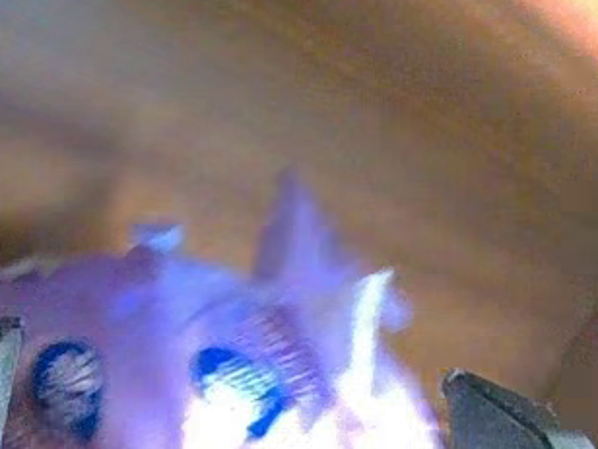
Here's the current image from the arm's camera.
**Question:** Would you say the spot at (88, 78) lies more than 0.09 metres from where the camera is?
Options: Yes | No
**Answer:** Yes

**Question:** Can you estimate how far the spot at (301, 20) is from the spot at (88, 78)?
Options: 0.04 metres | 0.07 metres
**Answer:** 0.07 metres

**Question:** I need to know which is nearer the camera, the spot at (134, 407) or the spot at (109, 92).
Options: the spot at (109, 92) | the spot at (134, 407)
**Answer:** the spot at (134, 407)

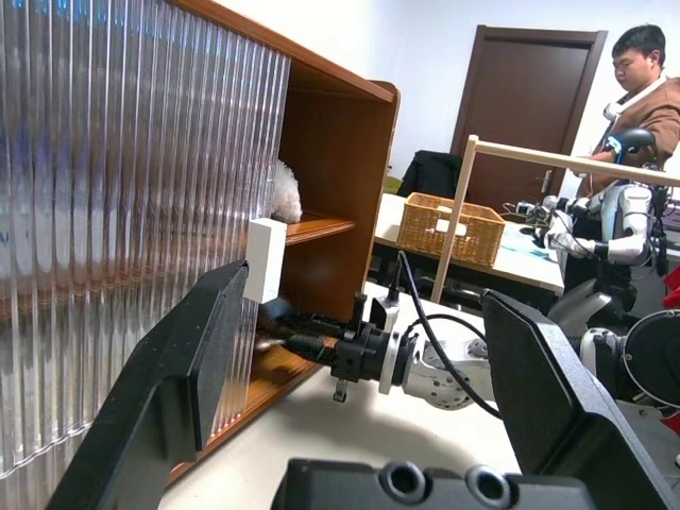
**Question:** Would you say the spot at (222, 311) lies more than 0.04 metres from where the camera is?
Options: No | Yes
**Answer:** Yes

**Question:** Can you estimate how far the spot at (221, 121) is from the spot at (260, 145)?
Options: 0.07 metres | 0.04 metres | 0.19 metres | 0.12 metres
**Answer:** 0.04 metres

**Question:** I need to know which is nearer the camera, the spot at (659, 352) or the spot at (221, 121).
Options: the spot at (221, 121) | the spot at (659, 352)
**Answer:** the spot at (221, 121)

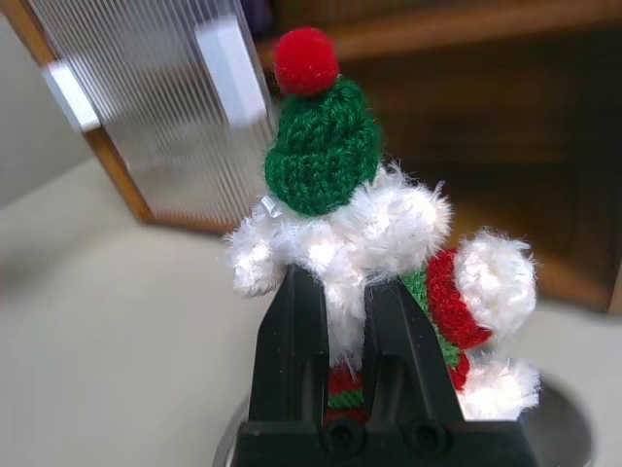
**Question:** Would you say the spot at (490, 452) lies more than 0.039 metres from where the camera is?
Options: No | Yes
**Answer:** Yes

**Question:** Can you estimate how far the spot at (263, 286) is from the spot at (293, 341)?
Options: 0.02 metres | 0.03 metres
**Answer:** 0.03 metres

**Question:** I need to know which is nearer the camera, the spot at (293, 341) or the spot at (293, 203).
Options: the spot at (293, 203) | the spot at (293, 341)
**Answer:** the spot at (293, 341)

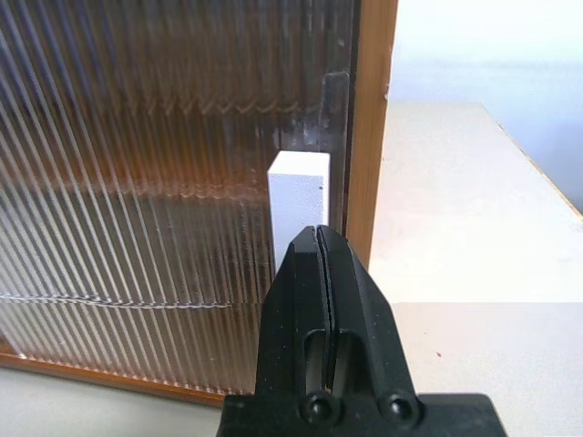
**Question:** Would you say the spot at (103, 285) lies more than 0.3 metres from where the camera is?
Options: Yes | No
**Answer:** No

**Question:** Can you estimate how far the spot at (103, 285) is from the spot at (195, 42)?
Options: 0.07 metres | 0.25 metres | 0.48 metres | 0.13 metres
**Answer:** 0.13 metres

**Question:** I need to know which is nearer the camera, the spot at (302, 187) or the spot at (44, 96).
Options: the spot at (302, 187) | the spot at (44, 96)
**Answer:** the spot at (302, 187)

